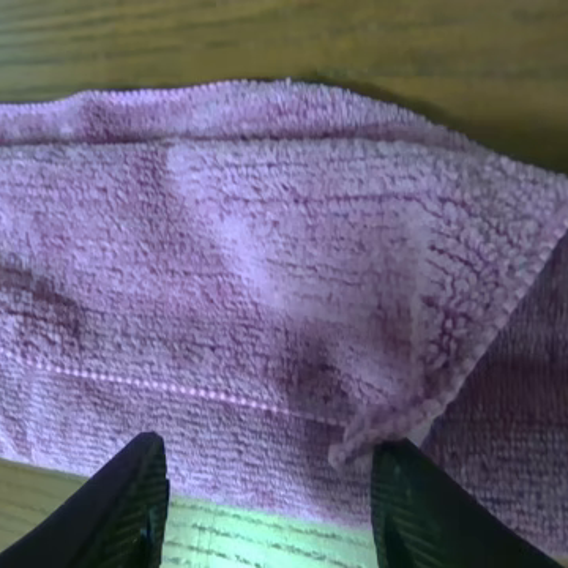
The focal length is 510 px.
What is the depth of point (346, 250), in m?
0.112
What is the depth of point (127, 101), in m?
0.164
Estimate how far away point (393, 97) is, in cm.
14.2
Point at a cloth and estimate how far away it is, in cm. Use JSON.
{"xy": [204, 270], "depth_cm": 12.9}
